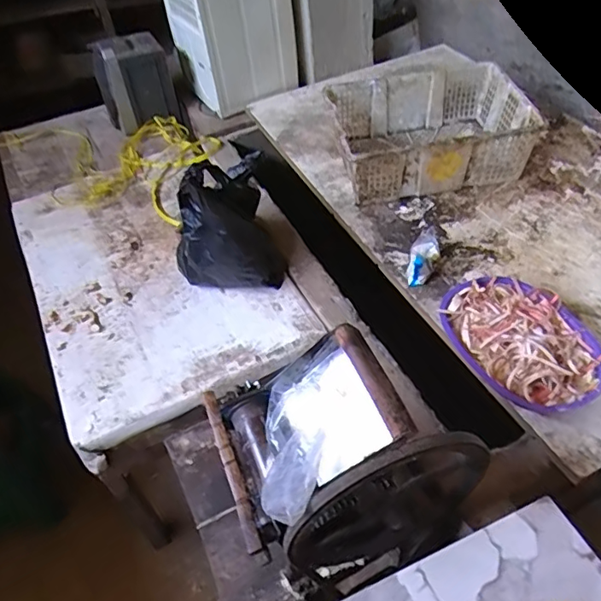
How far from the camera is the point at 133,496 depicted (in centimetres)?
140.7

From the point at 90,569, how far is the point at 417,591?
1114 mm

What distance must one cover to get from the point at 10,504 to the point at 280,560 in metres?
0.920

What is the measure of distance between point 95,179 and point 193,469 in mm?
1008

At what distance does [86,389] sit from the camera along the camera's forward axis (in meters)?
1.055

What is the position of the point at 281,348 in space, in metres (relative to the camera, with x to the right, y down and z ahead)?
(-0.040, 0.101, 1.104)

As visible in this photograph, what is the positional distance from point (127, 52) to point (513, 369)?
1.508m

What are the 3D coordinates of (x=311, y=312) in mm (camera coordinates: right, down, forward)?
(23, 27, 1158)

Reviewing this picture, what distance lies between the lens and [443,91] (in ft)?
4.846

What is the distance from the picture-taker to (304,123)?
163.4cm

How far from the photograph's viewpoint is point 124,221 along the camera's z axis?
1410 mm

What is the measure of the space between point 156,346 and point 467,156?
84.6cm

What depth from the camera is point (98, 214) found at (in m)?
1.436

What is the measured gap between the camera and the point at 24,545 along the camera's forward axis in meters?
1.354

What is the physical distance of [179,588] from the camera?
134.2 centimetres

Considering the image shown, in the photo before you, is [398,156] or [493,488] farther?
[398,156]

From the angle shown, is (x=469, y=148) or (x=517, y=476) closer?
(x=517, y=476)

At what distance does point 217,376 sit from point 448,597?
24.66 inches

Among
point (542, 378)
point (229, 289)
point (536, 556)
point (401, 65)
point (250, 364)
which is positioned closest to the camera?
point (536, 556)

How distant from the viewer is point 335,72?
5.921ft

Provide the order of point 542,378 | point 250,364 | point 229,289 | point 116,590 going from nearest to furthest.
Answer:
point 542,378, point 250,364, point 229,289, point 116,590

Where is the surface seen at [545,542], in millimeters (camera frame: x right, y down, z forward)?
(268, 265, 577)

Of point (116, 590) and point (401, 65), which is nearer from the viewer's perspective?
point (116, 590)
